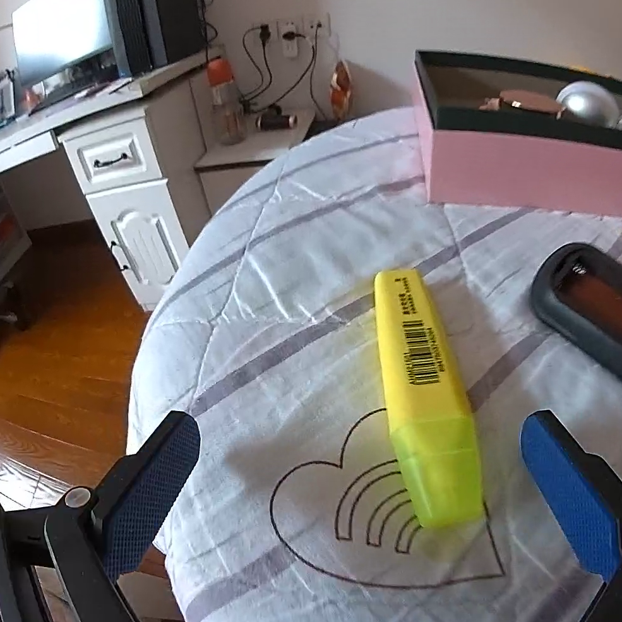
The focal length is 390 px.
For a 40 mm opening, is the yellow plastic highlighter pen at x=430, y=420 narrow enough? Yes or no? Yes.
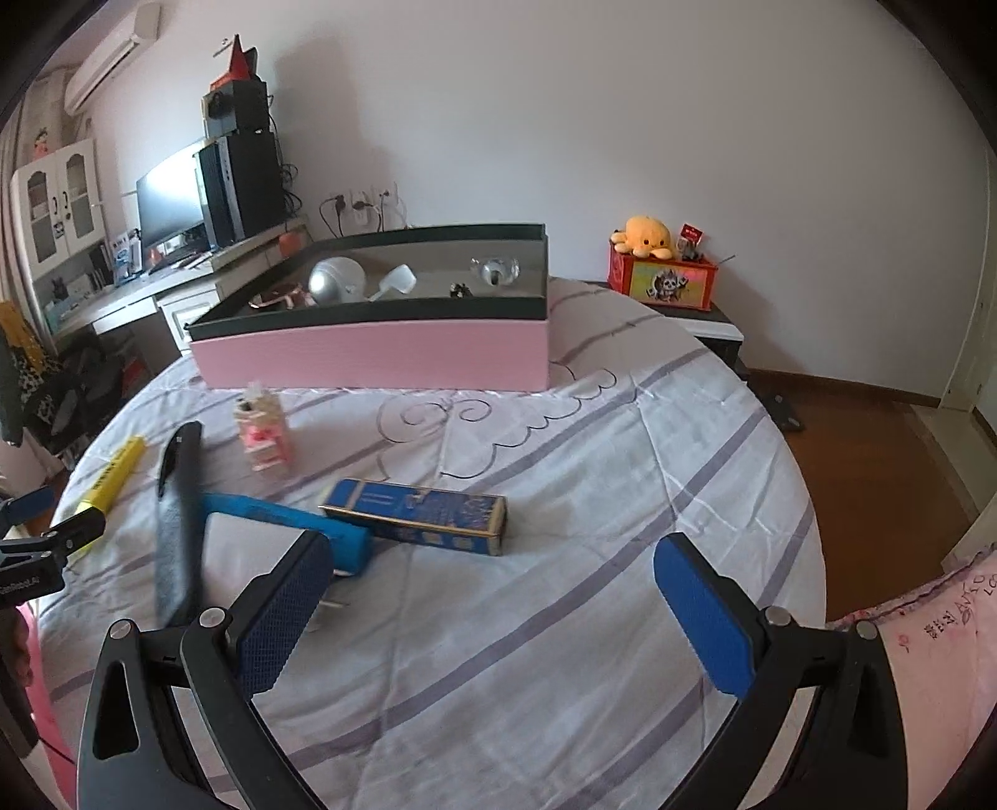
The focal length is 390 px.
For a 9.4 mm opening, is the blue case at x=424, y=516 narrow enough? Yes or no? No.
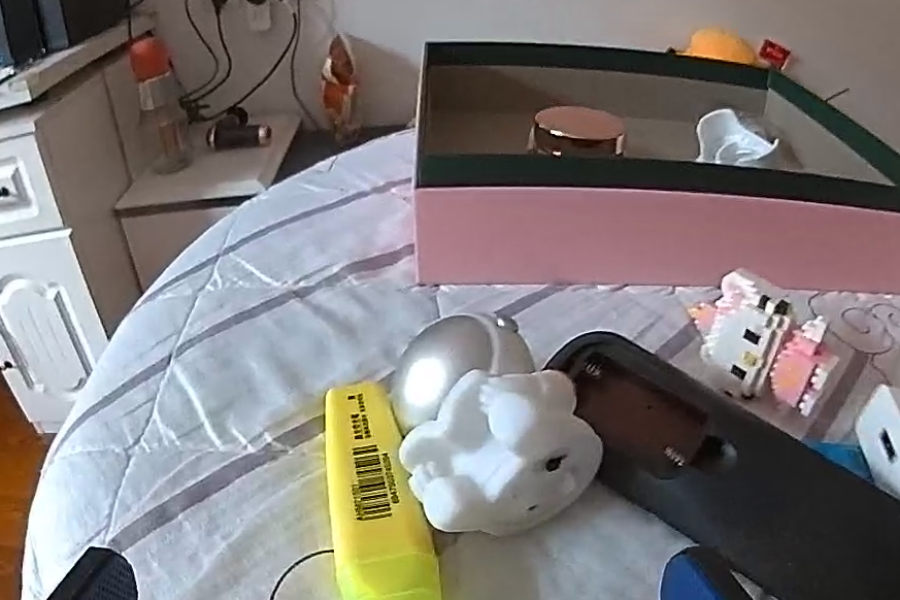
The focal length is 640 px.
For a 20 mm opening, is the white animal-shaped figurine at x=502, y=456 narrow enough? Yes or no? No.
